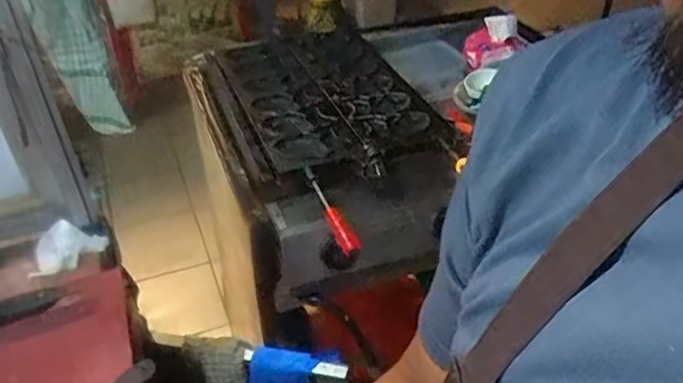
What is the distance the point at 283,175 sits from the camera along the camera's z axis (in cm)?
100.1

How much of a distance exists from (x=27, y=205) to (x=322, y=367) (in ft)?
1.689

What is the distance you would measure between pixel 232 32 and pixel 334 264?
1.988m

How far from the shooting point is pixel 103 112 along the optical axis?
80.5 centimetres

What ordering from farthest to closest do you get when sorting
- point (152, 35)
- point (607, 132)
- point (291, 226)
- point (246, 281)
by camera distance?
point (152, 35) → point (246, 281) → point (291, 226) → point (607, 132)

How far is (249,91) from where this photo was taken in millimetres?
1229

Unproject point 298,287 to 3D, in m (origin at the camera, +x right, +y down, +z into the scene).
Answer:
(-0.067, 0.150, 0.953)

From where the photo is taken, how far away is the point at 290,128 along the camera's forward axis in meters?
1.093

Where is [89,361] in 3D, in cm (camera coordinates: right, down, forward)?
(-30.9, 20.9, 75.0)

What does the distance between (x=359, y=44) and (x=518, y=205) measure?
1164mm

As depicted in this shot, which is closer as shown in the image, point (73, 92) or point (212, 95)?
point (73, 92)

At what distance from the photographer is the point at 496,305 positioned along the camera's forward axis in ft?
0.847

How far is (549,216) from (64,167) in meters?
0.879

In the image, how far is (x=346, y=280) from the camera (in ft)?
3.270

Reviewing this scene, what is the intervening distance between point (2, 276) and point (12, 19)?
35.2 centimetres

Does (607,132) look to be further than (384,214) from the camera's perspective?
No

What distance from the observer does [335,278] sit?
3.224 ft

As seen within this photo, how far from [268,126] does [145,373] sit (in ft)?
1.775

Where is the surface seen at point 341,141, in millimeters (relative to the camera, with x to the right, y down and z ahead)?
(-1, -85, 1048)

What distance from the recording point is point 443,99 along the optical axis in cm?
150.7

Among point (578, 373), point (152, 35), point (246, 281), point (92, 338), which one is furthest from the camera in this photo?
point (152, 35)

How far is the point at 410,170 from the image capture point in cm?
103.3

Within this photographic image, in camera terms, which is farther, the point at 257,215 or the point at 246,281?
the point at 246,281
